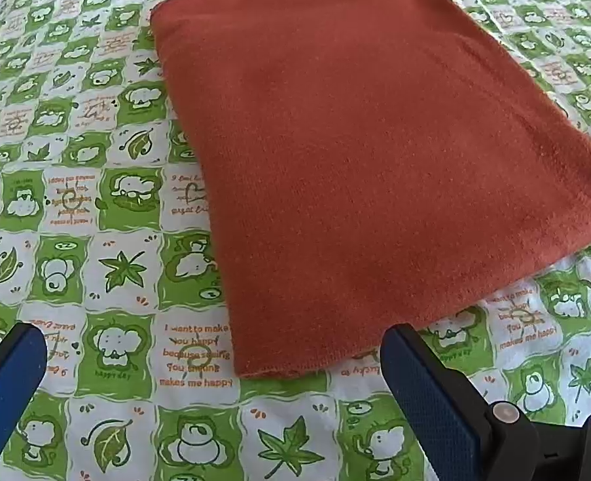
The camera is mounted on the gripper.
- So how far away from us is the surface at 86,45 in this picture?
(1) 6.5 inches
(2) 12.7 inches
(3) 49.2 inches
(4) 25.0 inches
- (2)
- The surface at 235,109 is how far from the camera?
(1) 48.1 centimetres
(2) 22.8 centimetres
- (2)
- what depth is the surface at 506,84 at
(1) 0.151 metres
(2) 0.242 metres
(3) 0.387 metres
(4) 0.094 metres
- (2)
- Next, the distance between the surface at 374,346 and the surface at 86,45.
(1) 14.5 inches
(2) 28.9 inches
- (1)
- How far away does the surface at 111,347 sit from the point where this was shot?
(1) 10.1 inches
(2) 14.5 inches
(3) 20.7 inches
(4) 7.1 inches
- (4)
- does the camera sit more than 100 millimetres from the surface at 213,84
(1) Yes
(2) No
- (1)
